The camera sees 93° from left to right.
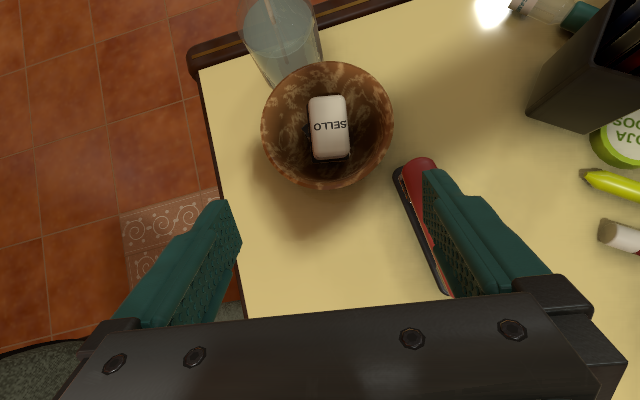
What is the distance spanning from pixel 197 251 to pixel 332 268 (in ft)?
0.635

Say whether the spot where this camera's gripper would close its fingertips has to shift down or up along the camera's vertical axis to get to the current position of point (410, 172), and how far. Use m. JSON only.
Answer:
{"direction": "up", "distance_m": 0.027}

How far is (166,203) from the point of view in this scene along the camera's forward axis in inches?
45.42

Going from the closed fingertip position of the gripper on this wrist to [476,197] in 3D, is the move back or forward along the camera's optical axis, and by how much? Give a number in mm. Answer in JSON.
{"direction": "back", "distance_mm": 41}

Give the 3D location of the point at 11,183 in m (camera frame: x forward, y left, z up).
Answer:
(1.257, 1.277, 0.068)

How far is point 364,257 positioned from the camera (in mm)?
291

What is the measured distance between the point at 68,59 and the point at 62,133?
13.08 inches

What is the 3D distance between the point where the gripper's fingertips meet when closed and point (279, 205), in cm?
16.2

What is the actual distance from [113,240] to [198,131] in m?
0.527

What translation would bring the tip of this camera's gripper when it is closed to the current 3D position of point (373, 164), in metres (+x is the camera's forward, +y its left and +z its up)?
(0.096, -0.041, 0.034)

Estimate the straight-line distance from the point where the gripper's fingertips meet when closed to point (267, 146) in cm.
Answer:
13.2

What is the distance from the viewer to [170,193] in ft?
3.796

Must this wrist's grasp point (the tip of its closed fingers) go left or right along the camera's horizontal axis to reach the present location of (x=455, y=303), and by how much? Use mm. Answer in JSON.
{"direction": "right", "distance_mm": 25}

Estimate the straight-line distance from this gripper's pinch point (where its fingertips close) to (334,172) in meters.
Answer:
0.142

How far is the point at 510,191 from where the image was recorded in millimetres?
282

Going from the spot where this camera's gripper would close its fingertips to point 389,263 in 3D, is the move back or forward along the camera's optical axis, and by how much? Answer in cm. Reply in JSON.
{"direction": "forward", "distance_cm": 13.4}

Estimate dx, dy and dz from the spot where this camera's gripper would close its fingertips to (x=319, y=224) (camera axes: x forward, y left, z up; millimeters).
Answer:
(148, 3, -20)

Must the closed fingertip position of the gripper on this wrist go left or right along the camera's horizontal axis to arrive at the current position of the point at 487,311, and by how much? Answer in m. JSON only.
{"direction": "right", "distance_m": 0.030}

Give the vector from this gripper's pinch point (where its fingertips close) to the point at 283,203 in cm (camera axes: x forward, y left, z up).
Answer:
(15.5, 4.0, 0.1)

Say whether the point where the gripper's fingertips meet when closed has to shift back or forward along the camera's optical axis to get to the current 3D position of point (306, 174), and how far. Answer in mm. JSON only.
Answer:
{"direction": "forward", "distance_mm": 134}
